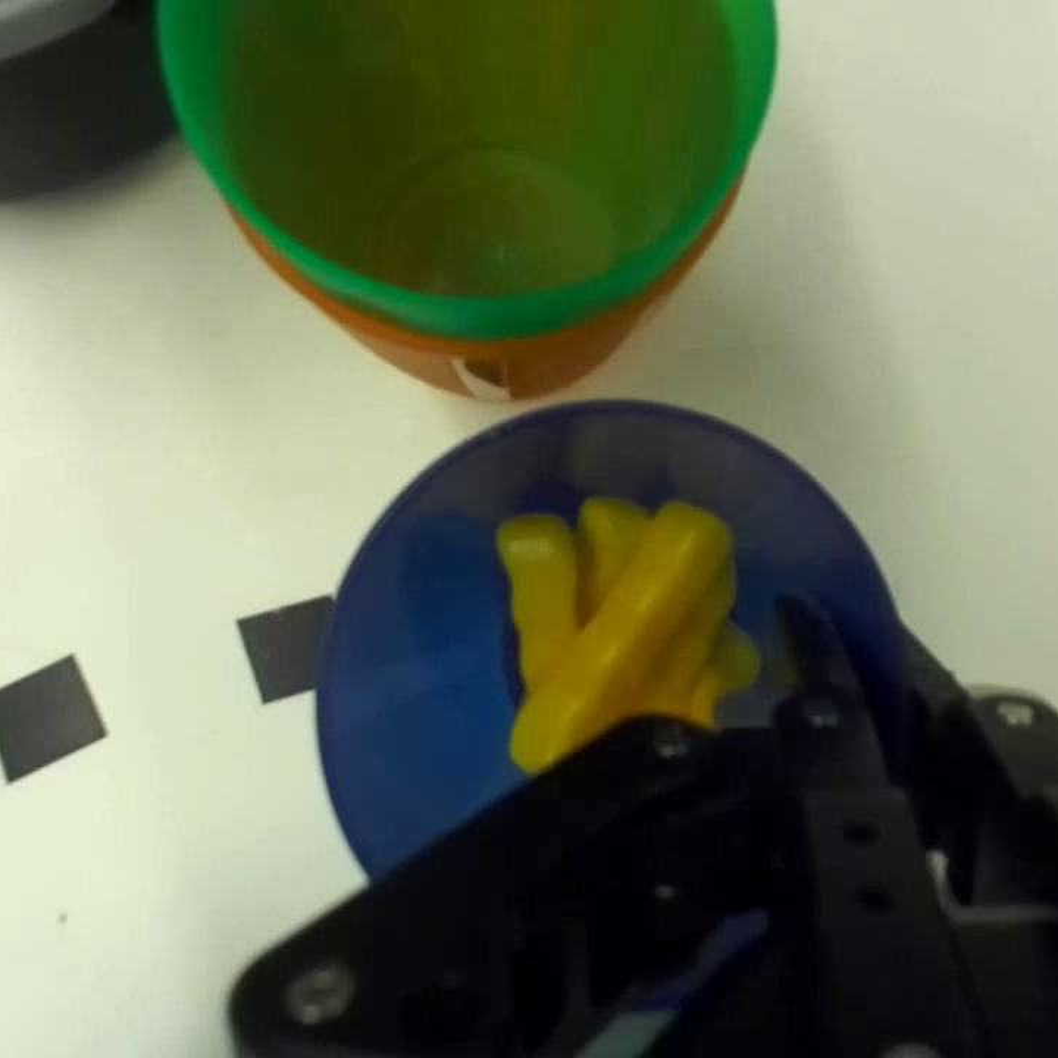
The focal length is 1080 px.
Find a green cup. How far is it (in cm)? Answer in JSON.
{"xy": [478, 152], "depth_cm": 21.3}
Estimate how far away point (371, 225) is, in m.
0.204
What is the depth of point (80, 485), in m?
0.217
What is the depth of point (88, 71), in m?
0.177
